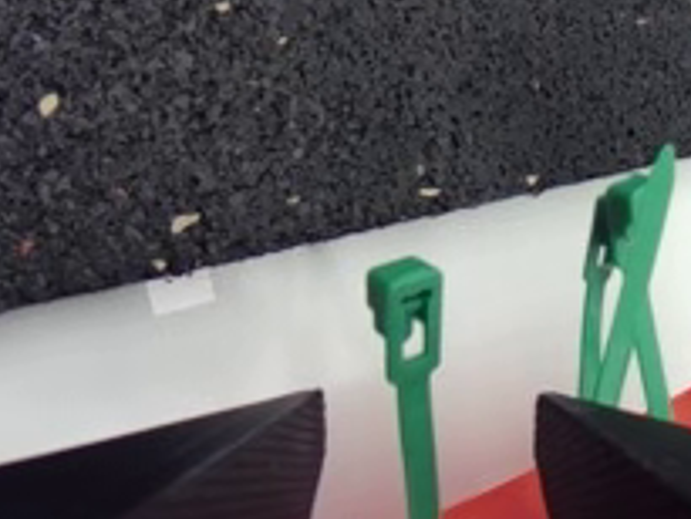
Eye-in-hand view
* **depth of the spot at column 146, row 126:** 0.16 m
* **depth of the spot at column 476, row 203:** 0.18 m
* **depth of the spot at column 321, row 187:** 0.17 m
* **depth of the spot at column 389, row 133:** 0.17 m
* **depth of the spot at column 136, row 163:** 0.16 m
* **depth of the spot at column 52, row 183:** 0.15 m
